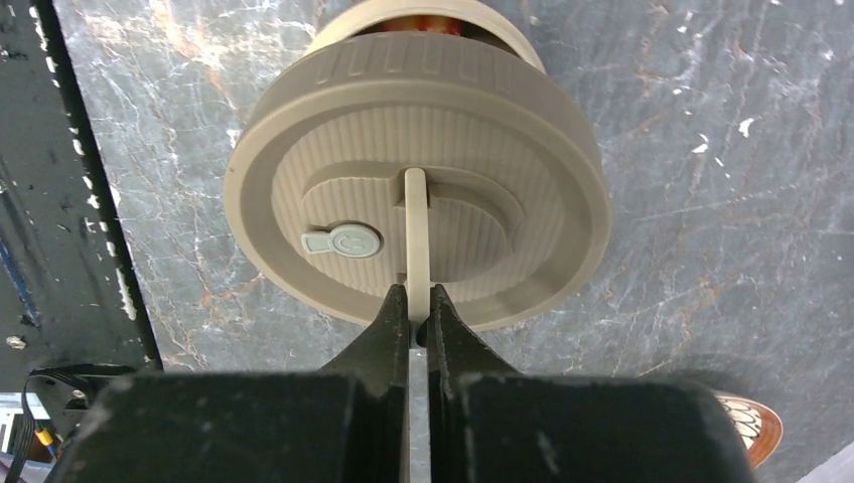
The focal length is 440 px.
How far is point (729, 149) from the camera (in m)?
0.253
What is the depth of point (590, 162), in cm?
10.9
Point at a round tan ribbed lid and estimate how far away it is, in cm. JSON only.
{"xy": [399, 101], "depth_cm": 10.0}
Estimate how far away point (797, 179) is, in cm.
26.9
